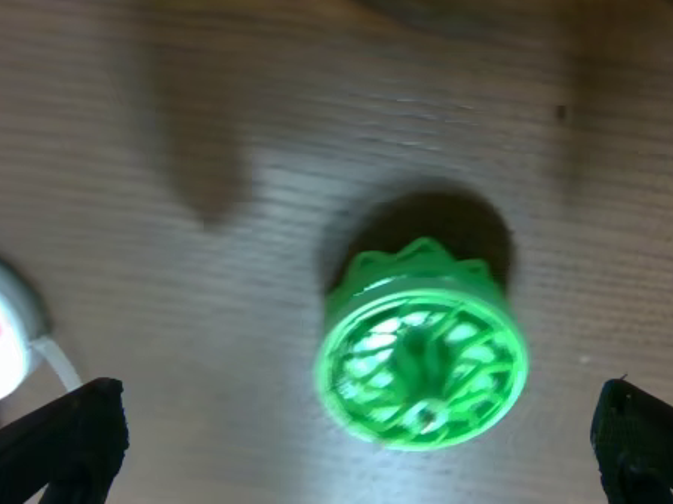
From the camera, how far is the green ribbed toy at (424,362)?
I'd say 109 millimetres.

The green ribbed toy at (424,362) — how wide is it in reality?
That'd be about 47 millimetres.

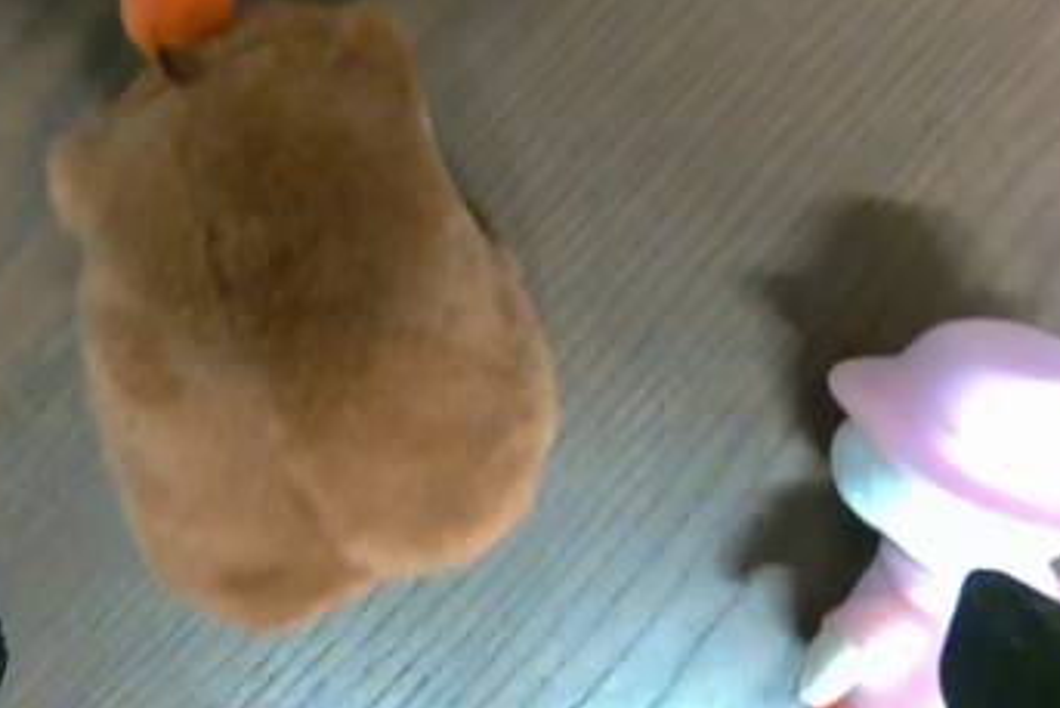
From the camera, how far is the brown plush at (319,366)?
I'd say 146 millimetres.

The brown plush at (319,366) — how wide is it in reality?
That'd be about 69 millimetres.

